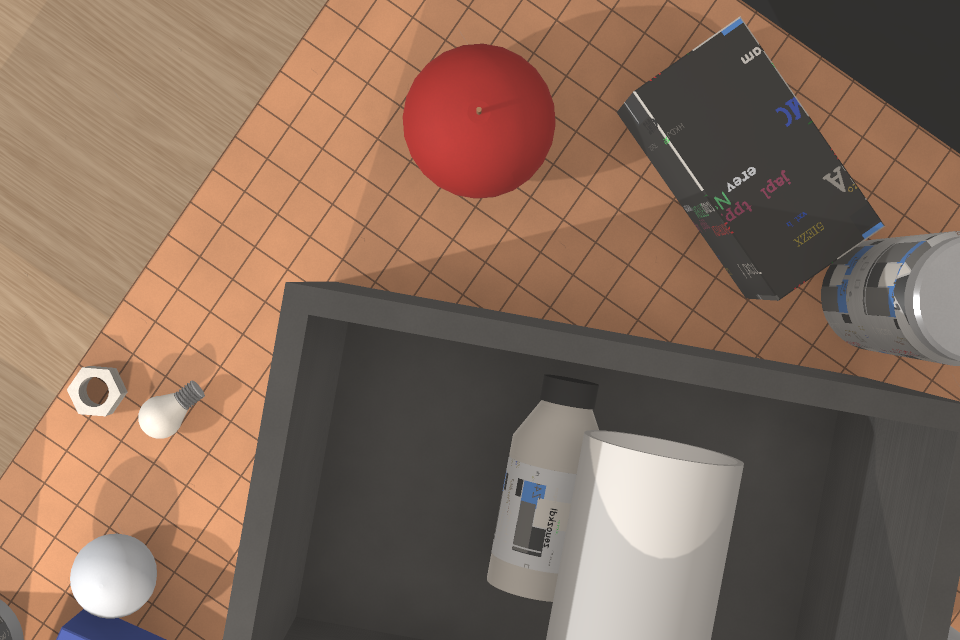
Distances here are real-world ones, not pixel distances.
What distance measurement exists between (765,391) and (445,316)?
0.137 m

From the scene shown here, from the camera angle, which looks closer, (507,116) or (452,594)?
(507,116)

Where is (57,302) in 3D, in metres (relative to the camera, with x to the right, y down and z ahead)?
(-0.490, -0.020, 1.413)

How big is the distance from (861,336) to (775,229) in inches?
3.04

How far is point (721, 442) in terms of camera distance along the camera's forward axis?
0.677 m

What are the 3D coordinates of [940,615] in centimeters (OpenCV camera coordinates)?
(19.4, 12.4, 51.2)

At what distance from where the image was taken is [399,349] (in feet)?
2.216

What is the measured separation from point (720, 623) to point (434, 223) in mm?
274

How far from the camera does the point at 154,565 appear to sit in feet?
2.167

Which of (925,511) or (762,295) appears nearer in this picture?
(925,511)

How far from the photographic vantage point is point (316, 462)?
643 mm

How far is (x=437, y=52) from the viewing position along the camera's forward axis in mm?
673

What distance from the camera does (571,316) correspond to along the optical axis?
0.678 meters

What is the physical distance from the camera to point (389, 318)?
1.666 ft

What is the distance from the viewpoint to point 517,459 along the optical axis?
25.12 inches

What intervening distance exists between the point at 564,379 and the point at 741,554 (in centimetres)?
14.6

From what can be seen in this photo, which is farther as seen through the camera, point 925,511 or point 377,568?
point 377,568
